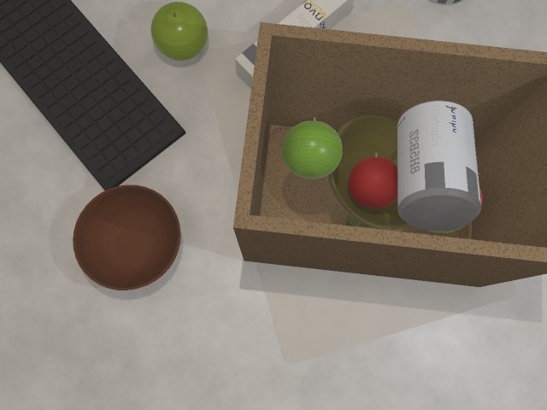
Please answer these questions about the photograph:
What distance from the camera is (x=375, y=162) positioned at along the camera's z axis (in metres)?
0.567

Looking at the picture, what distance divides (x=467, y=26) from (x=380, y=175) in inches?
13.04

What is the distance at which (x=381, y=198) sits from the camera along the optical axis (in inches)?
22.25

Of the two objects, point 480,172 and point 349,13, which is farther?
point 349,13

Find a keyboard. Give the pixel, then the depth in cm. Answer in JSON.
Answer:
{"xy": [84, 88], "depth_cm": 69.4}

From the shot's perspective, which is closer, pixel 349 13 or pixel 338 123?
pixel 338 123

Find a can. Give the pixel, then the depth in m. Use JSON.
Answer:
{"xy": [437, 166], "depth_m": 0.461}

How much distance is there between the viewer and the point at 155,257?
2.134 feet

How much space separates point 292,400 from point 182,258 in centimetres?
22.0

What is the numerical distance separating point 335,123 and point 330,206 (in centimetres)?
10.8

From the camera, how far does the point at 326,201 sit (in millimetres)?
671

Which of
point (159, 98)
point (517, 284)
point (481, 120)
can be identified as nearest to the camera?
point (481, 120)

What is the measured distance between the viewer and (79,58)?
70.1 cm

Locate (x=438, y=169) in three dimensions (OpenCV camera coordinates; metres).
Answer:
(0.148, -0.032, 0.459)

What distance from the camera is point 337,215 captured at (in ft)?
2.188

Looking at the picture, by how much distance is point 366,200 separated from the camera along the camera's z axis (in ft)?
1.874

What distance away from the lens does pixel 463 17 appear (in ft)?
2.438

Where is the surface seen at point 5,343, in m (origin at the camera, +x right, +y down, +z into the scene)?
(-0.328, 0.170, 0.628)

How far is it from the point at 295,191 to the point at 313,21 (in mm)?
229
